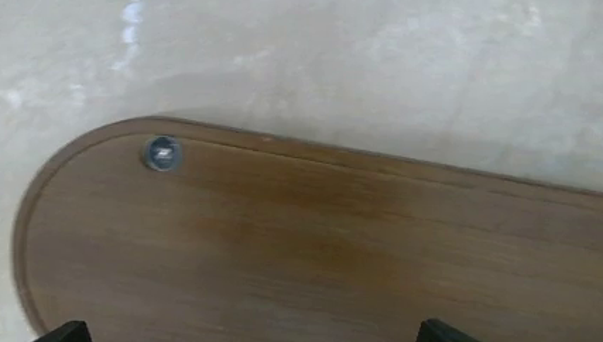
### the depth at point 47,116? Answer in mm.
Depth: 220 mm.

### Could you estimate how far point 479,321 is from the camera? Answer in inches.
That's 8.0 in.

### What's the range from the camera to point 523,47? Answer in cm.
It's roughly 21.4 cm from the lens.

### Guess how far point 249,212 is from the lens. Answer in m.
About 0.198 m from the camera.

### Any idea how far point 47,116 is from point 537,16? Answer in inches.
Roughly 6.9 in in a straight line.

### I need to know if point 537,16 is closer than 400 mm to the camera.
yes

